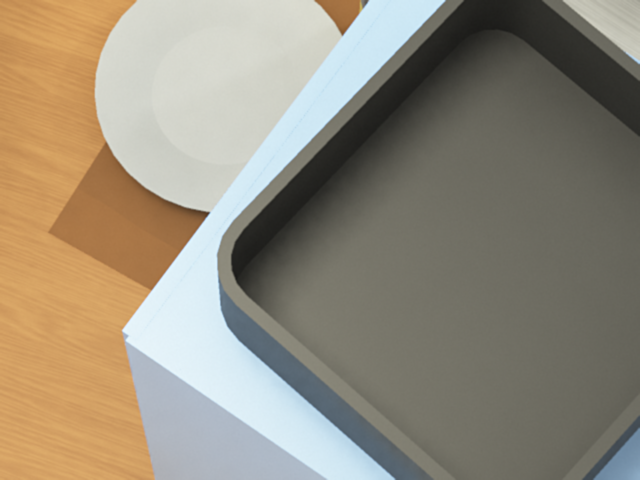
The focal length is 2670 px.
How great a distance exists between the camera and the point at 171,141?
211.6 centimetres

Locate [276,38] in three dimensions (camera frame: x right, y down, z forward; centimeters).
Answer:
(-3.5, -16.1, 214.1)

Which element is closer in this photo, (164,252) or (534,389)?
(534,389)

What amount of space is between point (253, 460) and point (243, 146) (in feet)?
1.724

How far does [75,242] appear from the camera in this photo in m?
2.094

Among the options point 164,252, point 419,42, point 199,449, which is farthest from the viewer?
point 164,252

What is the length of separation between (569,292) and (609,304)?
24 mm

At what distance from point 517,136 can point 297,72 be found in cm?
55.4

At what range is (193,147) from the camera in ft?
6.937

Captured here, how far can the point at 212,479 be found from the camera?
178.1 centimetres

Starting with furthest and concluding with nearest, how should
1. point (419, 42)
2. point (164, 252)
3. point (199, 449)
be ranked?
1. point (164, 252)
2. point (199, 449)
3. point (419, 42)

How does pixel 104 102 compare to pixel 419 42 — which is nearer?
pixel 419 42

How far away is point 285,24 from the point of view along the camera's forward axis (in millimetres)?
2140

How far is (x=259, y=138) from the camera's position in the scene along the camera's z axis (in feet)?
6.947

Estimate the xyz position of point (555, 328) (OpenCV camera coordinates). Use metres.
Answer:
(0.138, 0.052, 1.566)

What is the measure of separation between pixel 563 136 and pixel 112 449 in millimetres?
582

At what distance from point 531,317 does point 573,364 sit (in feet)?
0.122

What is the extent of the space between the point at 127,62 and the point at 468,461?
687mm

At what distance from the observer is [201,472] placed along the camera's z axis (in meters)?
1.785

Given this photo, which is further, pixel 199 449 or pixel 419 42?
pixel 199 449

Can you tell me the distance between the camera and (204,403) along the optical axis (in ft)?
5.175

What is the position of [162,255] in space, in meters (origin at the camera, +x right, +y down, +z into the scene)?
(-0.123, 0.012, 2.092)

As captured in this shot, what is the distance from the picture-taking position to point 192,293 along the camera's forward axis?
1.573 metres
